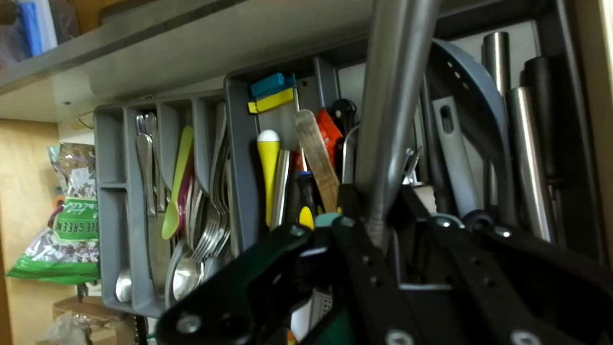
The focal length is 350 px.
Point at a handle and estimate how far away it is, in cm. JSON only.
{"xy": [143, 139], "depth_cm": 50.5}
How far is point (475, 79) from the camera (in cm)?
29.8
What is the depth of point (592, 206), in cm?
28.2
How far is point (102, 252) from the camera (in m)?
0.533
